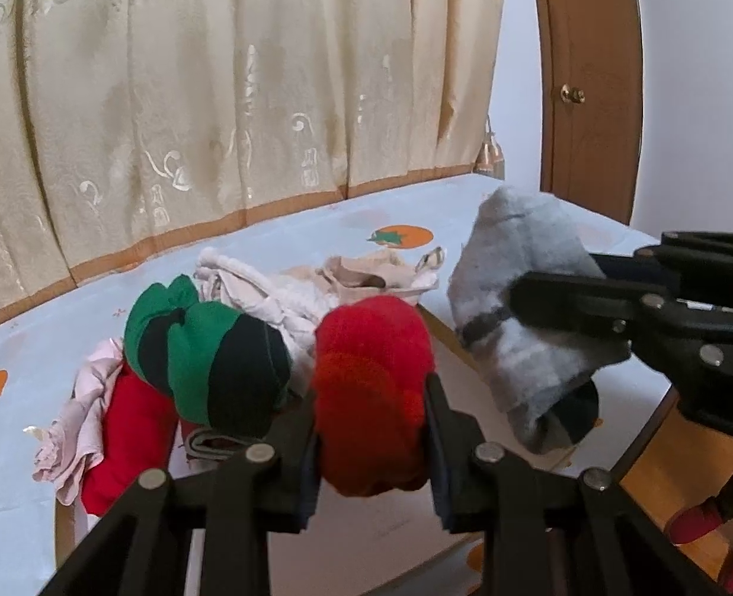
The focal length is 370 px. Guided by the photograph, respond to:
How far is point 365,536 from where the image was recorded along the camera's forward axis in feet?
0.542

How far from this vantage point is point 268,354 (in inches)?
6.17

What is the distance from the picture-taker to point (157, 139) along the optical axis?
0.428 meters

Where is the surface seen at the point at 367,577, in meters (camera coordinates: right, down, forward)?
(-0.001, 0.142, 0.144)

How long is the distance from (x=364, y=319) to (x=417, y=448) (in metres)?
0.040

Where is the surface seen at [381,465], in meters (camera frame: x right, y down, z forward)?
(0.004, 0.044, 0.087)

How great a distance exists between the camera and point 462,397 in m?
0.244

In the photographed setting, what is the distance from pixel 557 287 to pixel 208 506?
0.368 ft

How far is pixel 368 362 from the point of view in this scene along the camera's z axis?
3.87 inches

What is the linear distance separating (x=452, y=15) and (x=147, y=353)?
72.5 centimetres

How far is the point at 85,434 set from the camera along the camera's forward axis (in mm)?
152

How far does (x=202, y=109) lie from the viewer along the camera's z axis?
0.450 meters

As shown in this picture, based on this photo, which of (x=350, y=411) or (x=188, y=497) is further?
(x=350, y=411)

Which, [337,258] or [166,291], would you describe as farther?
[337,258]

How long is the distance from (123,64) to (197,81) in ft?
0.405

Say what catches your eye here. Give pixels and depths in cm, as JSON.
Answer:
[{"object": "pink garment", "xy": [84, 414], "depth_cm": 16.0}, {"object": "wooden door", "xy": [588, 53], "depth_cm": 83.4}, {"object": "green-and-black striped roll", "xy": [207, 355], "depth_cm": 15.7}]

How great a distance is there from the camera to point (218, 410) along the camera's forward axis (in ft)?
0.516

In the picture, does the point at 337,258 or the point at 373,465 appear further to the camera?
the point at 337,258
